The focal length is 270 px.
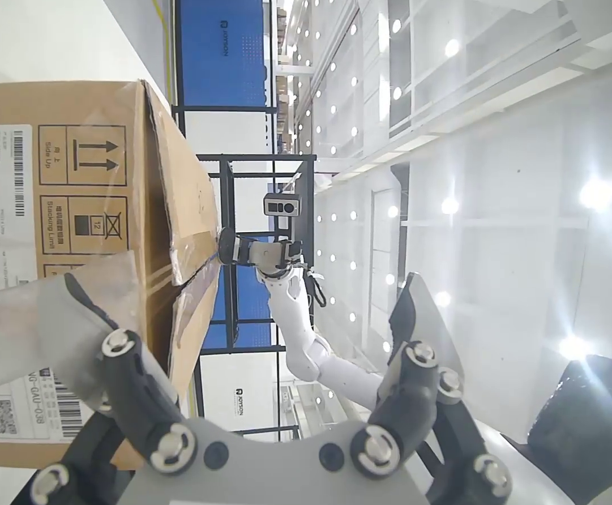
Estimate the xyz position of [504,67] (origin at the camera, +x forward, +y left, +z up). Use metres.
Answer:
(3.941, -2.775, 2.591)

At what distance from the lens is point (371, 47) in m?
4.68

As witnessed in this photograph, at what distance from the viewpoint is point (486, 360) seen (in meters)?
4.59

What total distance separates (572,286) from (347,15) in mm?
5502

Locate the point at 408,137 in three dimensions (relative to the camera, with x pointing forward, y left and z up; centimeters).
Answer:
(466.7, -167.5, 188.8)

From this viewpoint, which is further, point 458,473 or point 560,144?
point 560,144

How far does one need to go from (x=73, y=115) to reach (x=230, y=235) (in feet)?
0.96

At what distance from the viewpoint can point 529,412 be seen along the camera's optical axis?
419.4 cm

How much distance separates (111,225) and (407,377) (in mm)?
160

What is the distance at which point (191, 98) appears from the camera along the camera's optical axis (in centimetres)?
291.5

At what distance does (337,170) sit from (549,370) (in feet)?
15.71

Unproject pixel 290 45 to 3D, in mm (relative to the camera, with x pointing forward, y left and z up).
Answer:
(5124, 290, 3910)

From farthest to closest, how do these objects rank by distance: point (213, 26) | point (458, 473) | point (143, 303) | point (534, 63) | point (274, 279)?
point (534, 63), point (213, 26), point (274, 279), point (143, 303), point (458, 473)

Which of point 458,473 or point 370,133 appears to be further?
point 370,133

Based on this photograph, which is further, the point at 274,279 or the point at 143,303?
the point at 274,279

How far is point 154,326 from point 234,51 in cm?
365.7

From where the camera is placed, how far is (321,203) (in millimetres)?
6472

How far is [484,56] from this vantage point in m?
4.04

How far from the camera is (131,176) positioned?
0.14 metres

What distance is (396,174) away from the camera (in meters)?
5.35

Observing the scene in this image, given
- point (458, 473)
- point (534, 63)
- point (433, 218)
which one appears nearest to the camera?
point (458, 473)

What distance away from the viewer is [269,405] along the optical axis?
316.3 centimetres

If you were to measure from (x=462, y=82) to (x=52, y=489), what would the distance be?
549.8 cm
